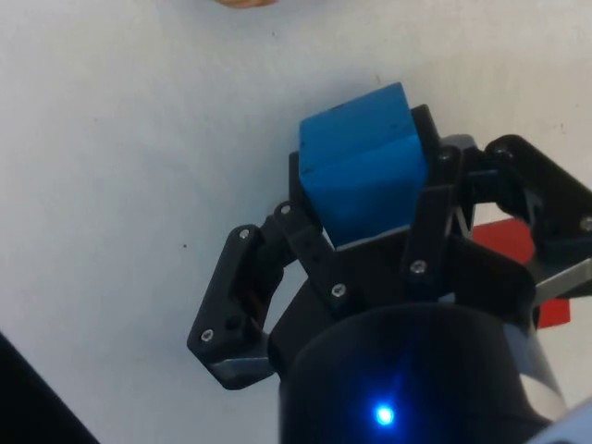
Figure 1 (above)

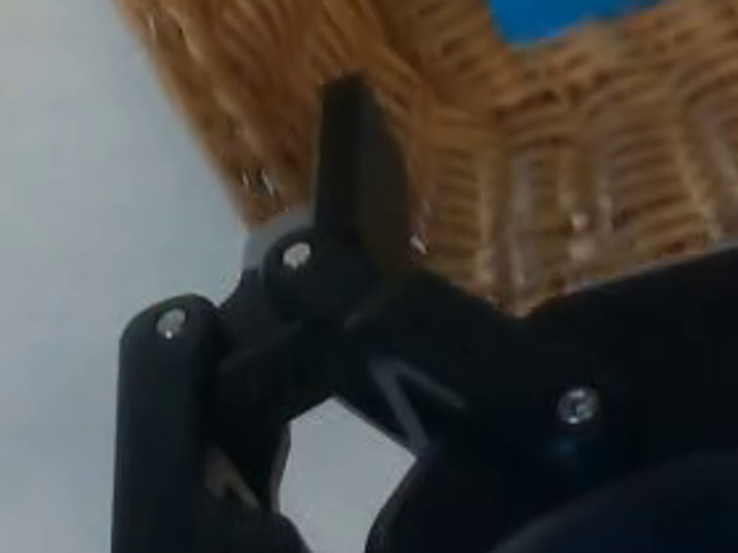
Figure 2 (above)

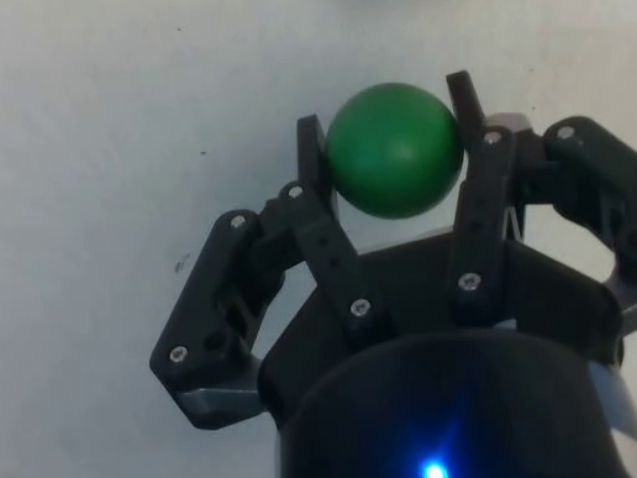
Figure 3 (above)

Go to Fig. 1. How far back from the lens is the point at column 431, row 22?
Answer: The estimated depth of the point at column 431, row 22 from the camera is 27.6 cm.
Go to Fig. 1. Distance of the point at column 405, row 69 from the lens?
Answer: In camera coordinates, the point at column 405, row 69 has a depth of 29.1 cm.
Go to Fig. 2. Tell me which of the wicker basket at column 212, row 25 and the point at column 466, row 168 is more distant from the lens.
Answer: Given the wicker basket at column 212, row 25 and the point at column 466, row 168, the farther one from the lens is the point at column 466, row 168.
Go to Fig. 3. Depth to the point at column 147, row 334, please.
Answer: In camera coordinates, the point at column 147, row 334 has a depth of 44.0 cm.
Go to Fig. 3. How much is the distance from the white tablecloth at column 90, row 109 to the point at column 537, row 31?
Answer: A string stretched from the white tablecloth at column 90, row 109 to the point at column 537, row 31 would measure 20.6 cm.
